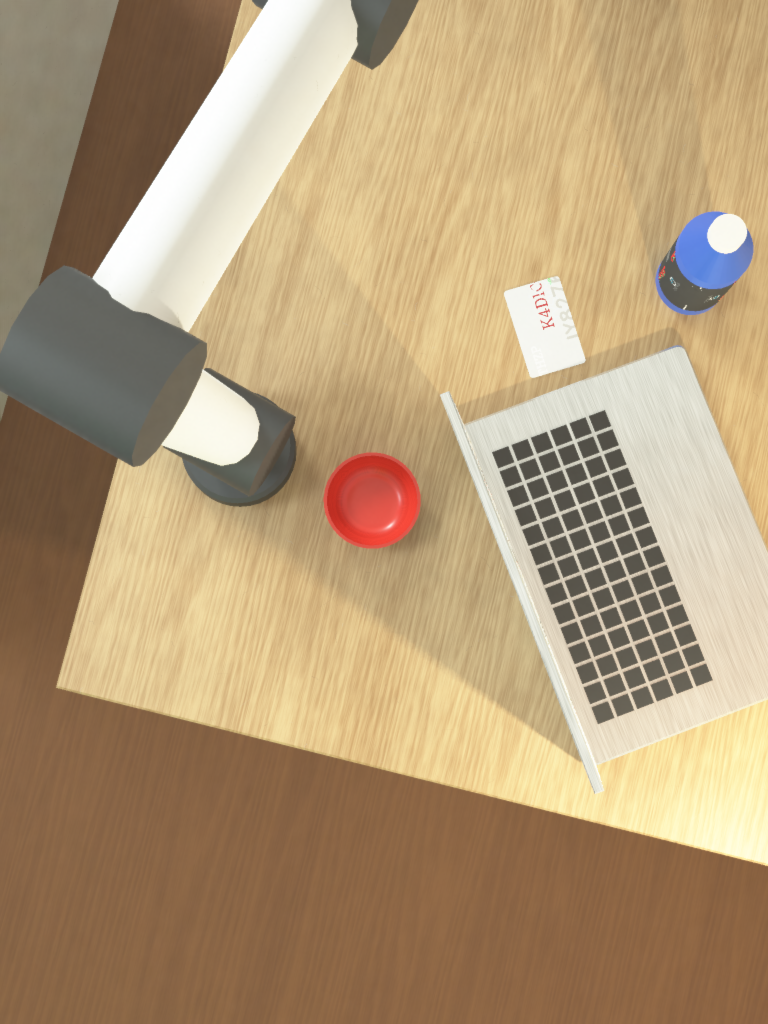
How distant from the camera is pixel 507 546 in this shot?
1.17 m

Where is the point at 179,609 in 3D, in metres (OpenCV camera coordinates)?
(-0.186, 0.089, 1.377)

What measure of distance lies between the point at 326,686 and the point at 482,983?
2.490ft

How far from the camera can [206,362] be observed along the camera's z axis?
1403 mm

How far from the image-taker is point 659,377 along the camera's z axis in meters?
1.39

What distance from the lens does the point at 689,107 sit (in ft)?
4.70

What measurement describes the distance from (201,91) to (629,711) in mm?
1156

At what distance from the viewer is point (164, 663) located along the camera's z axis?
4.498 ft

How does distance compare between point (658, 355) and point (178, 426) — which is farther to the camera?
point (658, 355)

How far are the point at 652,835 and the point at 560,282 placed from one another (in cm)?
51.3

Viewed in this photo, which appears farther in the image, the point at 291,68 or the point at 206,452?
the point at 206,452

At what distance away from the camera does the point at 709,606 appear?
136.7cm

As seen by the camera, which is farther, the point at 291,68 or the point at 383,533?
the point at 383,533

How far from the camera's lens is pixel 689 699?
135.8 centimetres

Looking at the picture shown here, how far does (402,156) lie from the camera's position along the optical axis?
1426mm

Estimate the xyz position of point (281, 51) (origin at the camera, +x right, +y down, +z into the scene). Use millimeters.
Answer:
(-60, -267, 879)

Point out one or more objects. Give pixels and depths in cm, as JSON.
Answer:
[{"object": "bottle", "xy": [704, 262], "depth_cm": 128.8}, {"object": "card", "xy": [544, 327], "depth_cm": 140.7}]
